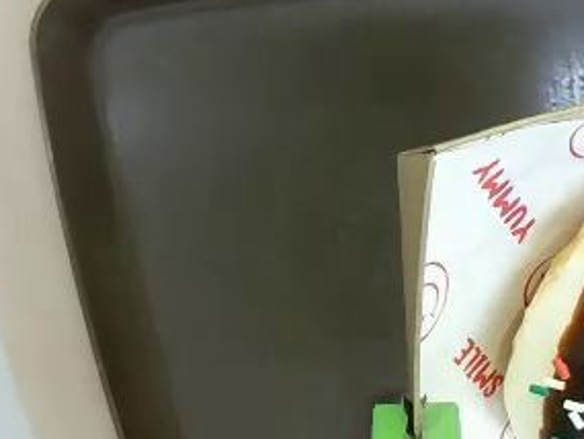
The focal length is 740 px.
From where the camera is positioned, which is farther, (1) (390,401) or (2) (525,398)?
(1) (390,401)

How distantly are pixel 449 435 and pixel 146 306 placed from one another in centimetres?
26.3

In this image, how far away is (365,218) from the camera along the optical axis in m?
0.35

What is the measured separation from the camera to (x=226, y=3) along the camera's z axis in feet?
1.08

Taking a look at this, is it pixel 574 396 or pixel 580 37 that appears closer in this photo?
pixel 574 396

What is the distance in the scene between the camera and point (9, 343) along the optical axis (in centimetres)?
38.8

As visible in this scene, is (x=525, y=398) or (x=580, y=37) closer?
(x=525, y=398)

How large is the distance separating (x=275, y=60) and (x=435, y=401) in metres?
0.22

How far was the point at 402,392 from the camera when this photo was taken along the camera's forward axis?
36.7 centimetres

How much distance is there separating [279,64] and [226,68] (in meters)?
0.03

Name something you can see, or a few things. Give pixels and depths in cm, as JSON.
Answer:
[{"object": "paper-lined brown cardboard box", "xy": [457, 232], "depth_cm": 13.4}]

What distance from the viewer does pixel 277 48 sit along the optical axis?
33.3 cm

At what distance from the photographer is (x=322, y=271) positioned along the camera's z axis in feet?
1.17

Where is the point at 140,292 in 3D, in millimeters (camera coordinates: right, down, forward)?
(-77, 36, 368)

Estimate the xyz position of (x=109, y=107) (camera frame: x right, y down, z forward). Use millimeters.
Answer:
(-88, -53, 347)

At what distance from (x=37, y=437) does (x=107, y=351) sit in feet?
0.30

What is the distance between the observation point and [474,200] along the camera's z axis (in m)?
0.13

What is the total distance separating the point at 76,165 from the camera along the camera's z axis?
343mm
